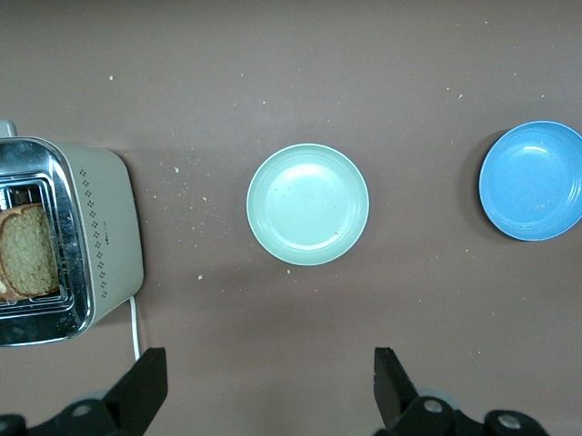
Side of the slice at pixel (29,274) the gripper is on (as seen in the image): right
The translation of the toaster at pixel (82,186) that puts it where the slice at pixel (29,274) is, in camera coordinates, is 5.2 centimeters left, 10.6 centimeters down and 1.7 centimeters back.
